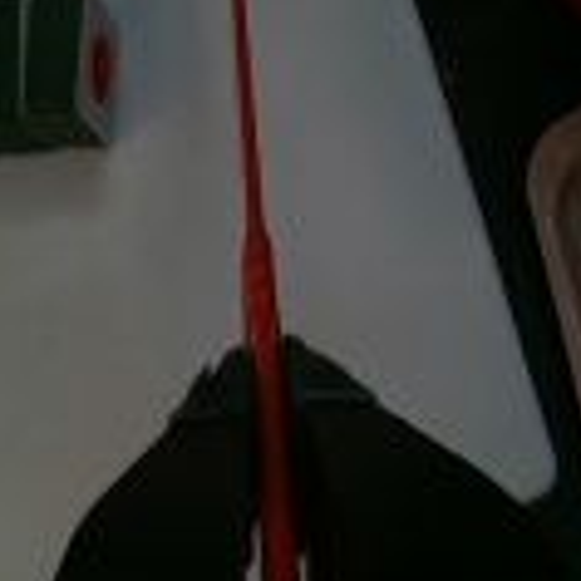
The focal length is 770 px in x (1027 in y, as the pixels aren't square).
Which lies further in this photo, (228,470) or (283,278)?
(283,278)

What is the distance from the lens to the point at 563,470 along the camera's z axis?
270mm

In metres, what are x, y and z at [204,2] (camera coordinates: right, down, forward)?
(-0.034, -0.085, 0.303)

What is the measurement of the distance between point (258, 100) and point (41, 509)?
0.471ft

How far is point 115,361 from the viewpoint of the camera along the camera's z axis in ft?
0.953

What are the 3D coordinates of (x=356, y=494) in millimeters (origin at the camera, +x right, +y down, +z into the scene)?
(8, 18, 90)

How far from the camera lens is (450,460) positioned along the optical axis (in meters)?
0.096

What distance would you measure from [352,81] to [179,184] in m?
0.072

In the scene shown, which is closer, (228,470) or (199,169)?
(228,470)

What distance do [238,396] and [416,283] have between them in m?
0.177

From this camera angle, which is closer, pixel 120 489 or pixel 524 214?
pixel 120 489

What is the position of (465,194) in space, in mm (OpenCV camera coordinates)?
(62, -26, 283)

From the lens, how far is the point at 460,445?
273mm

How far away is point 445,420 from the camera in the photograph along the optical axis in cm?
27.5

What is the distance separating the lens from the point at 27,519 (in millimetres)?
287

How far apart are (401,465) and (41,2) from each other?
8.70 inches

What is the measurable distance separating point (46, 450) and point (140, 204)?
0.080m

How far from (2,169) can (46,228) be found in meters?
0.028

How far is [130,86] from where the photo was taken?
30.2cm

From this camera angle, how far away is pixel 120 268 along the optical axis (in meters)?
0.294

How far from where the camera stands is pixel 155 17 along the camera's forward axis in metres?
0.304
